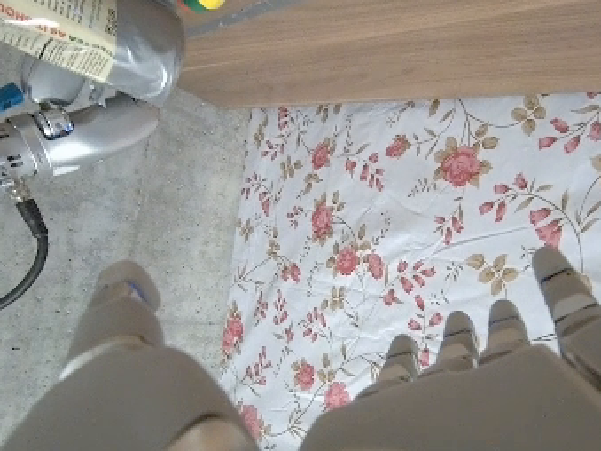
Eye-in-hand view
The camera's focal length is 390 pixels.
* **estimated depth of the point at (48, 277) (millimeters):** 823
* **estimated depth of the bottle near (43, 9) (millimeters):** 255
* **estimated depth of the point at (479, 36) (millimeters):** 422
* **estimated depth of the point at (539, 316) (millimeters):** 454
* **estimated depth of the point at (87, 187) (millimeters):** 853
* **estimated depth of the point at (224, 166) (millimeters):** 1044
